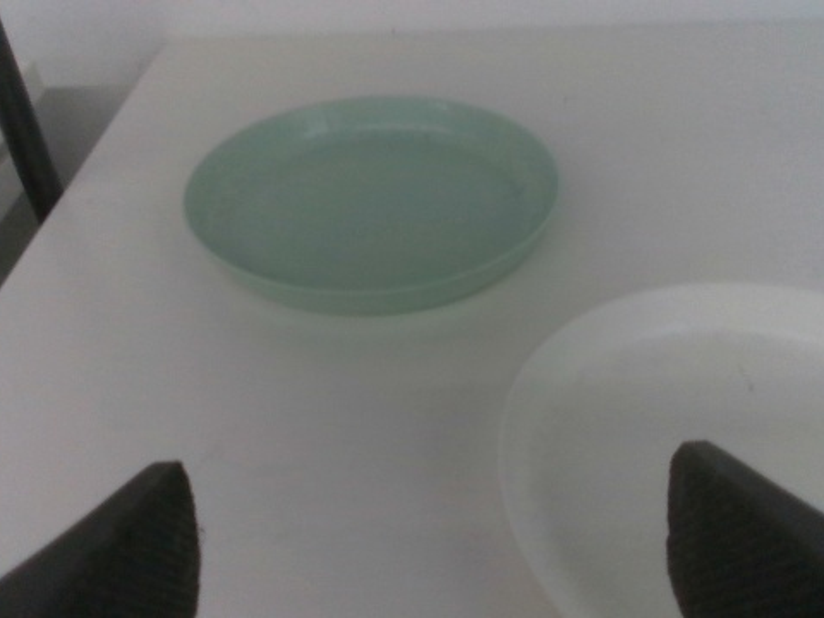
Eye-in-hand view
The TCP, moving up or down in the tool frame to center on the dark pole, needs to go 2.8 centimeters up.
The lateral shift required before the jaws line up with the mint bowl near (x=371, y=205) is 2.6 centimeters left.
To center on the dark pole, the arm must translate left.
